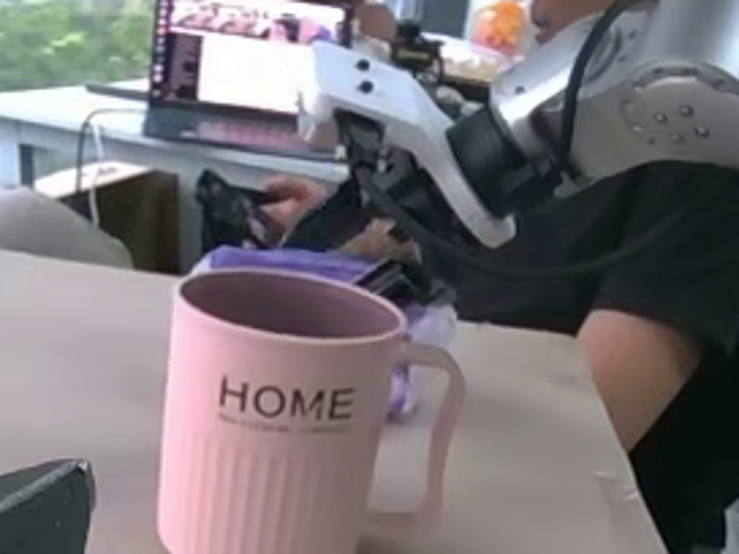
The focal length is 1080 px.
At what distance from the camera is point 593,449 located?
53.1cm

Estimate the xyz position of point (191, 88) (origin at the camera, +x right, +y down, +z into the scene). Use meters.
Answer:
(-0.264, -0.277, 1.653)

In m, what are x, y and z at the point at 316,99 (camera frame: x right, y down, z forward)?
(-0.023, -0.076, 0.478)

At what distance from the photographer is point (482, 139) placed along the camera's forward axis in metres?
0.476

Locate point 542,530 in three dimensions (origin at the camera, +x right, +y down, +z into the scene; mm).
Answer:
(71, 105, 434)

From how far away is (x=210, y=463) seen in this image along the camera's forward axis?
35.3 centimetres

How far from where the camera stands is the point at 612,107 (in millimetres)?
441

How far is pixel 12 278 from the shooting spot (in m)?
0.660

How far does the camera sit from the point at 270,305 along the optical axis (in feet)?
1.331

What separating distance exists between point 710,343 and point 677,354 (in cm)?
2.6

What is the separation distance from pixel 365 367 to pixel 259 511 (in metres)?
0.060

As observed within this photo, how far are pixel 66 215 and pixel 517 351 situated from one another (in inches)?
17.29

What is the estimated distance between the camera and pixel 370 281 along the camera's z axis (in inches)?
20.36

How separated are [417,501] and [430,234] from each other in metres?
0.126

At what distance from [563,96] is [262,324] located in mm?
158

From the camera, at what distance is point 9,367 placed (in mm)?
523

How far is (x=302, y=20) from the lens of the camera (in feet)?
5.341

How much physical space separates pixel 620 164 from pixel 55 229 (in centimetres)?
60.2
